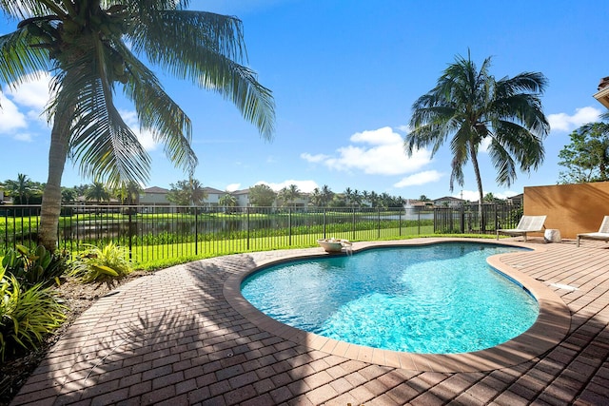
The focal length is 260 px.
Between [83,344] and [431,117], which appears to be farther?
[431,117]

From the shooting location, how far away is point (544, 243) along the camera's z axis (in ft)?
31.8

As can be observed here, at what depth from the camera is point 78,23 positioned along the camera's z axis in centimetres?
449

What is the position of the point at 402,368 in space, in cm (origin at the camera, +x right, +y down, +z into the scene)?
(85, 143, 227)

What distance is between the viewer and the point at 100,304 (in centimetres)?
381

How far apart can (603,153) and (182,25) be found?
2632 cm

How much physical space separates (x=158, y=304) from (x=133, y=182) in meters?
2.11

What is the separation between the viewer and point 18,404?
73.2 inches

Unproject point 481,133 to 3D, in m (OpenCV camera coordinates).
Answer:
(9.44, -3.72, 14.05)

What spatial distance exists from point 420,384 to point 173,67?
6.99 meters

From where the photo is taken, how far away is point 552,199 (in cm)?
1143

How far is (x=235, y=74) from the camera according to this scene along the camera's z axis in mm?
5734

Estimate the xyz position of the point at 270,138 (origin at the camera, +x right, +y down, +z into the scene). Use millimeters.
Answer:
(-849, -1627, 6602)

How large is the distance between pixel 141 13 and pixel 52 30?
1670mm

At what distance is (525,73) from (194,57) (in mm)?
15687

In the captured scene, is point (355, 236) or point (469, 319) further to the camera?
point (355, 236)

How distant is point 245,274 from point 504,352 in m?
4.54

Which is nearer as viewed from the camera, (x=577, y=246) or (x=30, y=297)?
(x=30, y=297)

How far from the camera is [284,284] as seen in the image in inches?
230

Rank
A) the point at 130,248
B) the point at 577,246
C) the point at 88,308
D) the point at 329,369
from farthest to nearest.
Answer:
the point at 577,246 → the point at 130,248 → the point at 88,308 → the point at 329,369

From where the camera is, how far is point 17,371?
2.28m

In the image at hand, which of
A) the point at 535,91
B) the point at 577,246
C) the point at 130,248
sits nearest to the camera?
the point at 130,248

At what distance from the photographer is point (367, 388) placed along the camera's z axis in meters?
2.01
